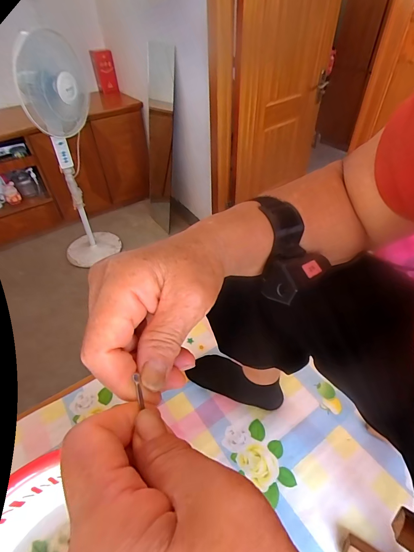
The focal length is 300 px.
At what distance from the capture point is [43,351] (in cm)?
153.2

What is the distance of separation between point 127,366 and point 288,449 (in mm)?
575

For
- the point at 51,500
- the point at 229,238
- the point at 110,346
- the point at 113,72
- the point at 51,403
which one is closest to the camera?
the point at 110,346

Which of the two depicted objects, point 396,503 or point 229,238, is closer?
point 229,238

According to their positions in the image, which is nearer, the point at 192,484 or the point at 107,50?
the point at 192,484

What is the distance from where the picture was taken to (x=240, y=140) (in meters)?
1.759

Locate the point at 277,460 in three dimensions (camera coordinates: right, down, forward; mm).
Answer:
(138, 358, 575)

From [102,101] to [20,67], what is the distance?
80.1 centimetres

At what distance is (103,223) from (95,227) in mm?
72

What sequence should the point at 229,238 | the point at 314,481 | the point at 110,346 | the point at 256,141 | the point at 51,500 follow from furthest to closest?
the point at 256,141, the point at 314,481, the point at 51,500, the point at 229,238, the point at 110,346

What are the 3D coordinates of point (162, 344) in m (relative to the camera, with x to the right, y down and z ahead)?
(-0.024, 0.037, 0.159)

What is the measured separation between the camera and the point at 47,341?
5.080ft

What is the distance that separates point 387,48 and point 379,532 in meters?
1.119

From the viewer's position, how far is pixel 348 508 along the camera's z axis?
0.530 meters

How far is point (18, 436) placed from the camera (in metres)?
0.595

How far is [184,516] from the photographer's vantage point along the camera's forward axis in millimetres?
93

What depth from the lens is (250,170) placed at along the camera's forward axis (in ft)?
6.222

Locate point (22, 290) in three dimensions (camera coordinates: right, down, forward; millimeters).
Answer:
(-1166, 92, 1875)

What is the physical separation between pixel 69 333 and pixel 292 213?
63.28 inches

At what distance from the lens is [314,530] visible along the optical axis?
1.641 ft

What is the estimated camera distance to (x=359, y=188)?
0.879ft

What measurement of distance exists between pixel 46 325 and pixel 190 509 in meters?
1.751

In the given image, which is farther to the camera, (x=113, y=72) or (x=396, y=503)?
(x=113, y=72)
